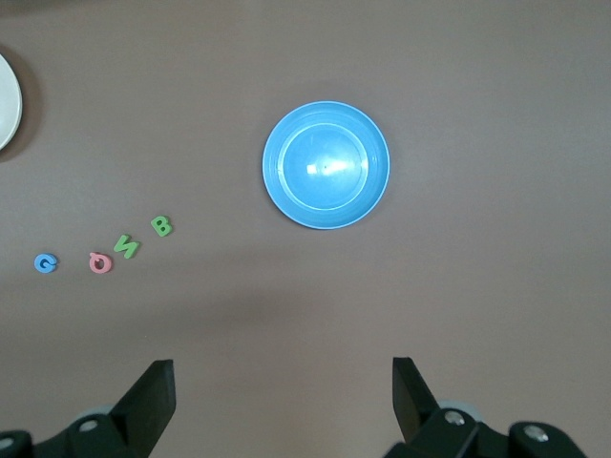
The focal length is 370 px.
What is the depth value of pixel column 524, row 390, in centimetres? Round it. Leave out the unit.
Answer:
62
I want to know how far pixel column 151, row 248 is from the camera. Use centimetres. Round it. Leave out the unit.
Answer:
61
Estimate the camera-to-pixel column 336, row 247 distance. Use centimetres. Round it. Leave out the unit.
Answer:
61
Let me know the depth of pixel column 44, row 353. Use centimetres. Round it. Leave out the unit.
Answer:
63
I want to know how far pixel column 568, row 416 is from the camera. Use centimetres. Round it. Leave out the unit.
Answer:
63
